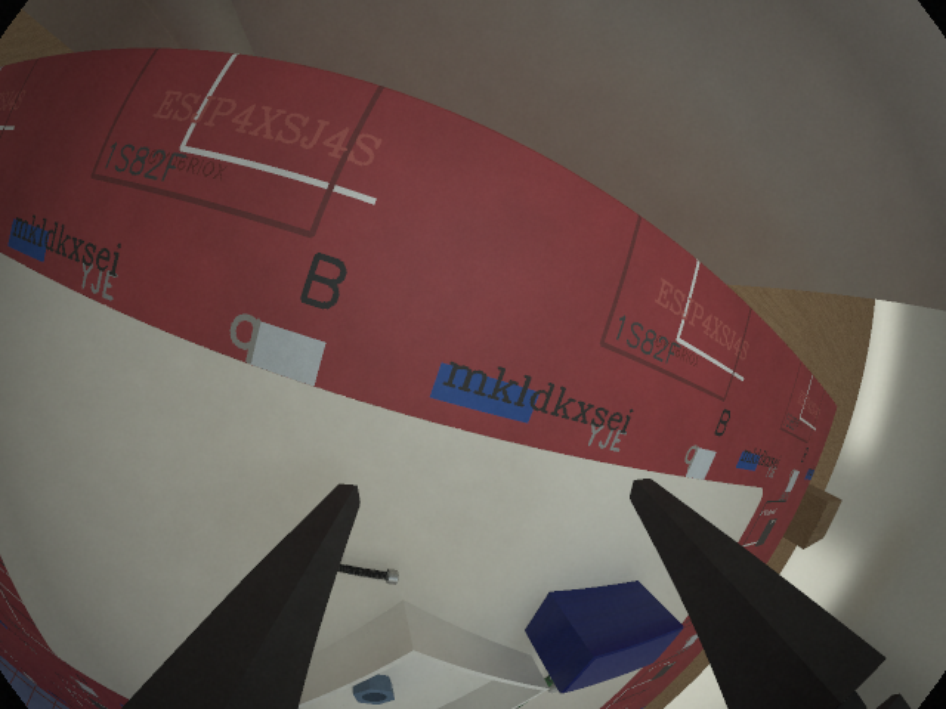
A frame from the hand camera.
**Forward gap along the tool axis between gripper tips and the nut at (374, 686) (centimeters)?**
Still 0.8 cm.

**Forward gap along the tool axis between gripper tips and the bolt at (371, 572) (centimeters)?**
Still 2.6 cm.

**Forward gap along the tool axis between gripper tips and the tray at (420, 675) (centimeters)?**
Still 2.5 cm.

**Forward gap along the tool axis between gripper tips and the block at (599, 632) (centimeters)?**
Still 1.8 cm.

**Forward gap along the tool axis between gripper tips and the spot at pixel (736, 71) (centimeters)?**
Still 10.5 cm.

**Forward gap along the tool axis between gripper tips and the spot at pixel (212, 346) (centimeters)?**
Still 2.1 cm.

